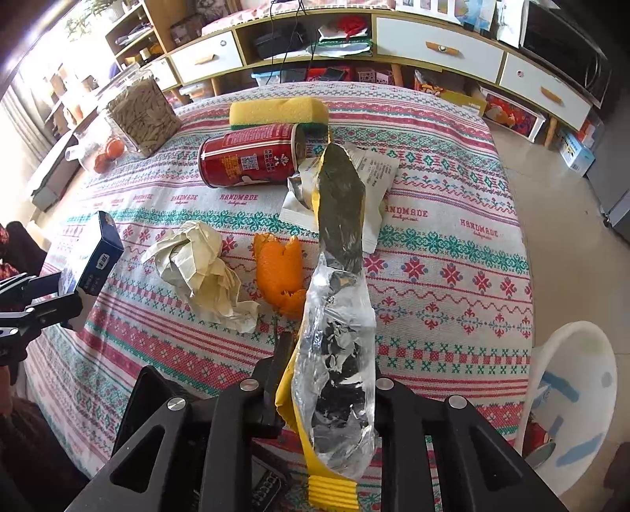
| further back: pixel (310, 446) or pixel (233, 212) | pixel (233, 212) |
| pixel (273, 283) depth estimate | 0.134 m |
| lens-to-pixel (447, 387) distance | 0.124 m |
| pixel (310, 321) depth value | 0.078 m |
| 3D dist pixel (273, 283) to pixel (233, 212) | 0.098 m |
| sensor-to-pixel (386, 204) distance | 0.176 m |
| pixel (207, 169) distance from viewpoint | 0.174 m |
